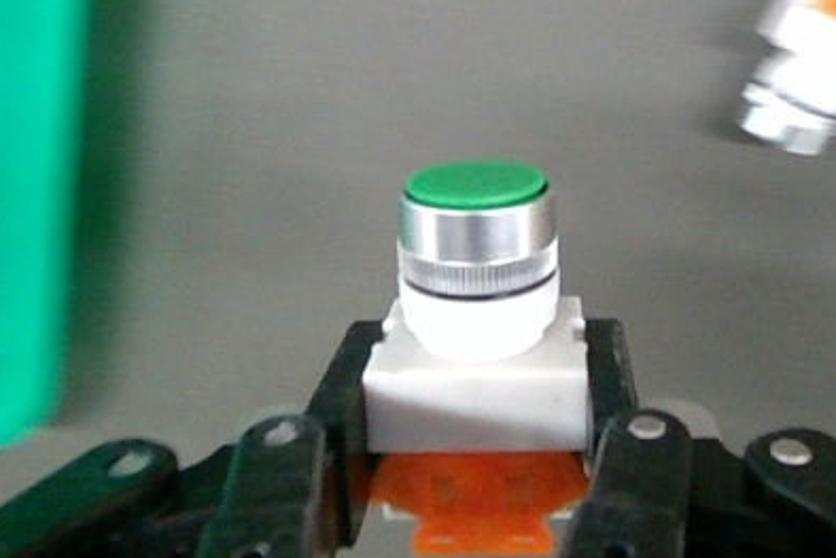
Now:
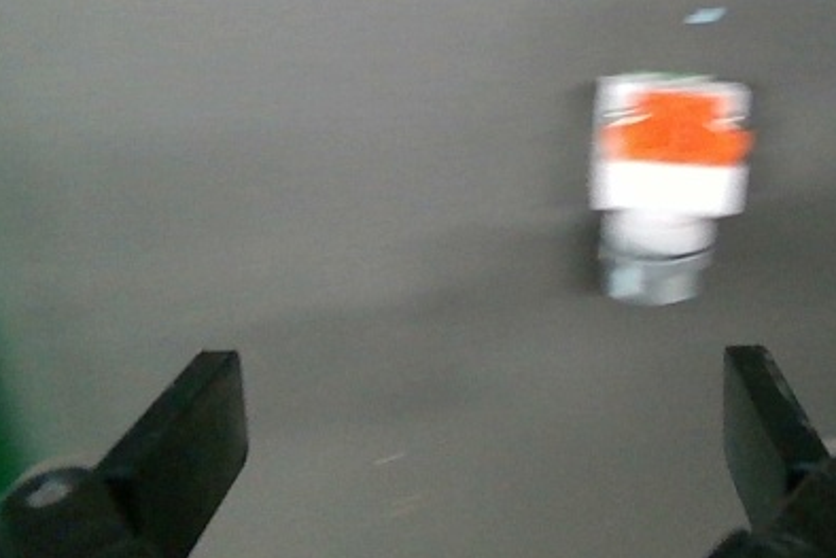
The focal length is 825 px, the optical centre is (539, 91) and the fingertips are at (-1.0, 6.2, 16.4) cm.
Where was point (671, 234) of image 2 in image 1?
[824, 93]
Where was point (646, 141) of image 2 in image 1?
out of view
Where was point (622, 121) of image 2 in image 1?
out of view
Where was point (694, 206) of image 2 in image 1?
out of view
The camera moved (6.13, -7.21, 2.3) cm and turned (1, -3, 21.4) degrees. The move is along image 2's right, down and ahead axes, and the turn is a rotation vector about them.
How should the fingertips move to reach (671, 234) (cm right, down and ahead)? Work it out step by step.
In image 1: (824, 93)
Lens distortion: small
With the camera's turn undone = (824, 93) rotated by (-1, 3, -21.4) degrees = (855, -7)
Shift in y = -7 − 234 = -241 px
Pixels from centre = -7 − 91 = -98 px
Depth = (focal length × move down − pixels from centre × move ahead) / shift = (825 × (-7.21) − (-98) × 2.3) / (-241) = (-5948.25 − (-225.4)) / (-241) = -5722.85 / (-241) = 23.7 cm
Right of the camera = (x − centre x) × depth / focal length = (671 − 539) × 23.7 / 825 = 3.8 cm
Down from the camera = (y − centre y) × depth / focal length = (234 − 91) × 23.7 / 825 = 4.1 cm
Offset = (right, down, depth) − fingertips = (3.8, 4.1, 23.7) − (-1.0, 6.2, 16.4) = (4.8, -2.1, 7.3) cm
Would the fingertips close on that exact spot? no
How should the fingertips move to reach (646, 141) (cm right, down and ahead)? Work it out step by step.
In image 1: out of view, so can't triangulate
Depth by eye ≈ 22.8 cm
Right of the camera = (x − centre x) × depth / focal length = (646 − 539) × 22.8 / 825 = 3.0 cm
Down from the camera = (y − centre y) × depth / focal length = (141 − 91) × 22.8 / 825 = 1.4 cm
Offset = (right, down, depth) − fingertips = (3.0, 1.4, 22.8) − (-1.0, 6.2, 16.4) = (4.0, -4.8, 6.4) cm
Would the fingertips close on that exact spot? no
